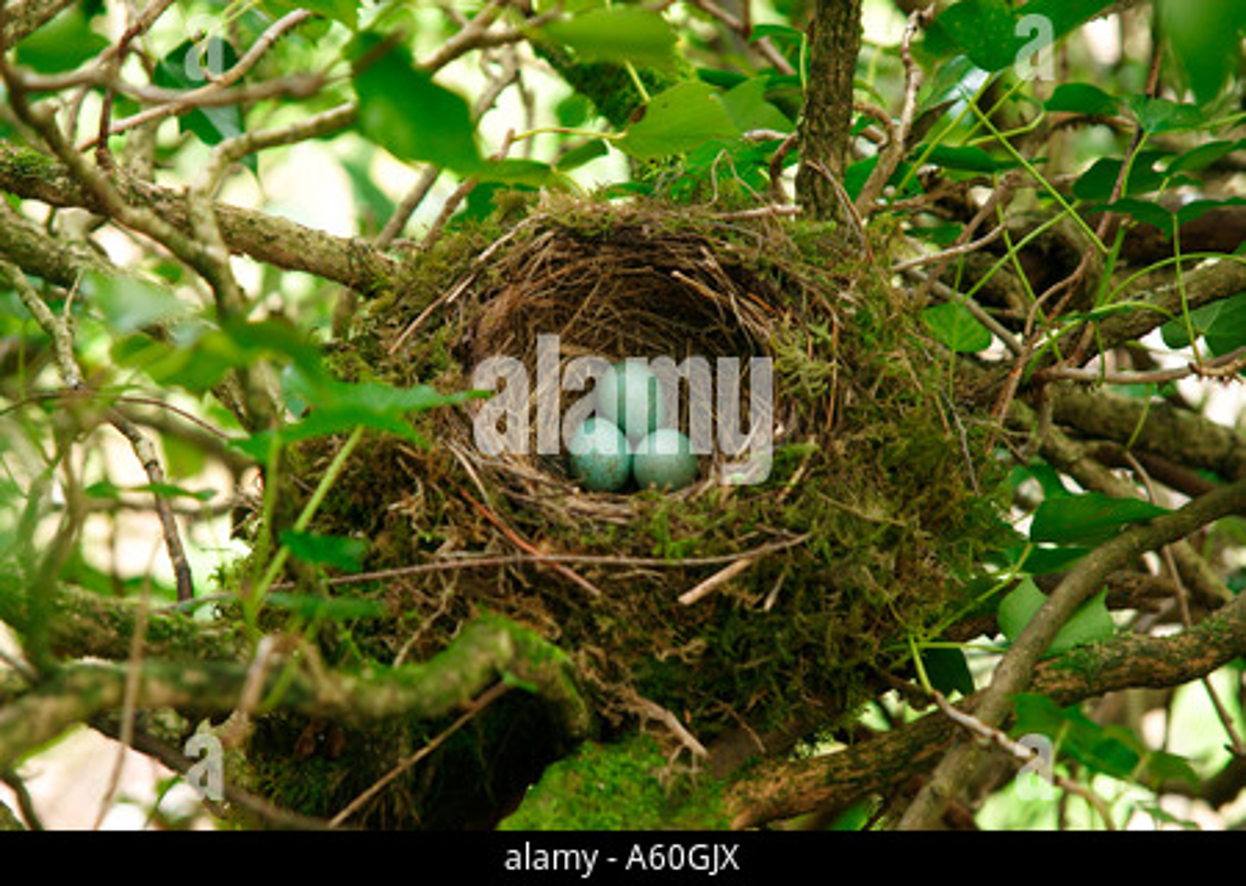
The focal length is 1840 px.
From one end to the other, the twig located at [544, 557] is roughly 178 millimeters.
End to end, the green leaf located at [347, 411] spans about 64 millimeters.
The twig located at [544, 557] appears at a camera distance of 545 millimeters.
